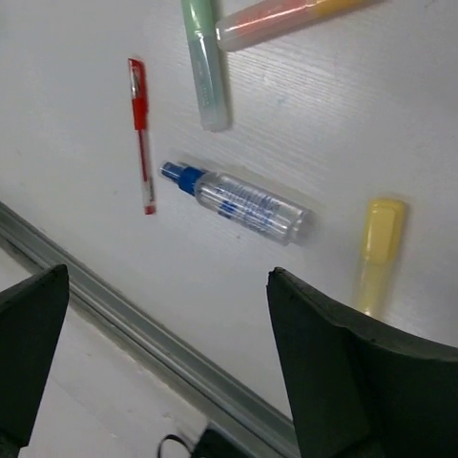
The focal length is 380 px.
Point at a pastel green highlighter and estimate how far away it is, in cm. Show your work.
Location: (198, 19)
Edge pixels: (192, 66), (220, 62)
Size in the image = √((220 − 192)² + (66 − 62)²) = 28 px
True size ≈ 2.3 cm
Depth = focal length × true size ÷ size in the image = 380 × 2.3 ÷ 28 = 31.2 cm
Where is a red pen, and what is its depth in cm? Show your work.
Location: (135, 66)
Edge pixels: (136, 59), (148, 214)
Size in the image = √((148 − 136)² + (214 − 59)²) = 155 px
True size ≈ 14.7 cm
Depth = focal length × true size ÷ size in the image = 380 × 14.7 ÷ 155 = 36.0 cm
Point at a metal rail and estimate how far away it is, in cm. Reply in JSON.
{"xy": [262, 431], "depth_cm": 37.2}
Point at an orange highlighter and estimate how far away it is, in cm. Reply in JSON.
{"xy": [262, 21], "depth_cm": 27.4}
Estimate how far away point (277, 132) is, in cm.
29.7
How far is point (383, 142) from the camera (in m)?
0.260
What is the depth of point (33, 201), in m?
0.480
